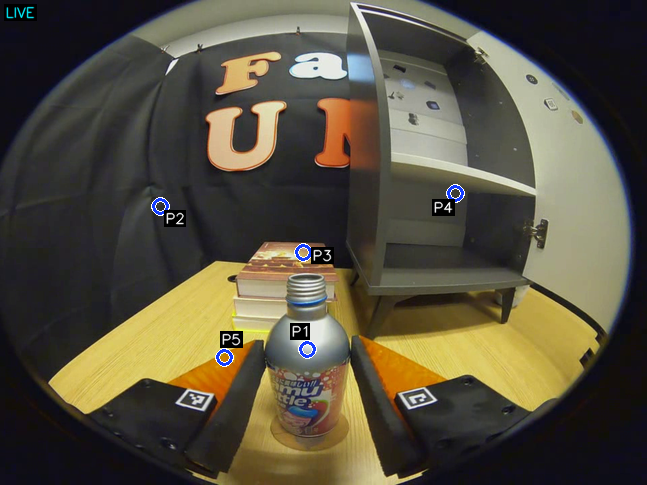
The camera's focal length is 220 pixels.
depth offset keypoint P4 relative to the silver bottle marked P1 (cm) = 41.5
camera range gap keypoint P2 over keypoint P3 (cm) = 18.1
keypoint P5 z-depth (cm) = 10.5
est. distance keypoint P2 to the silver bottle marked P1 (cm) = 92.3
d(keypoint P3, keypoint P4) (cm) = 47.2
